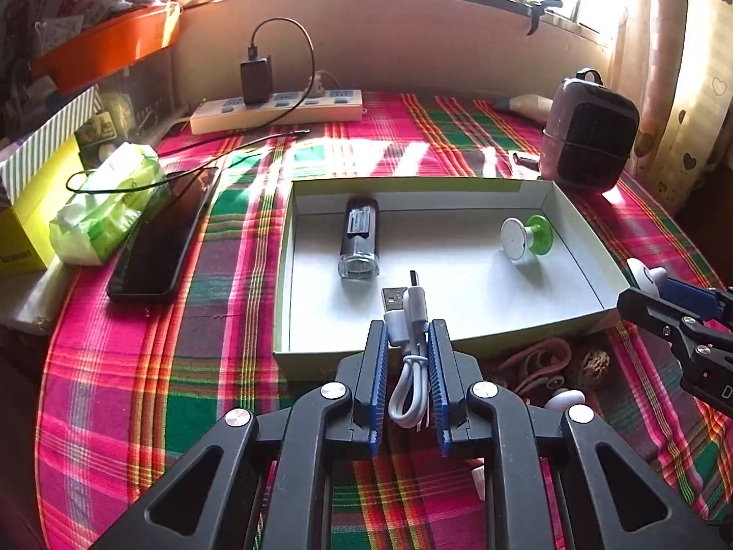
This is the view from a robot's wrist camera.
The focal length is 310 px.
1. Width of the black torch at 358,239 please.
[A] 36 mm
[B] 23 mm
B
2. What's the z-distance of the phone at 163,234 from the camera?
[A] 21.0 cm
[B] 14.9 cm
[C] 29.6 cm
A
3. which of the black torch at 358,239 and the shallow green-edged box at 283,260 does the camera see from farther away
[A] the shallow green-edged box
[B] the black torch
B
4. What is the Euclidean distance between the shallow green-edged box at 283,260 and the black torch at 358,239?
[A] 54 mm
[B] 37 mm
A
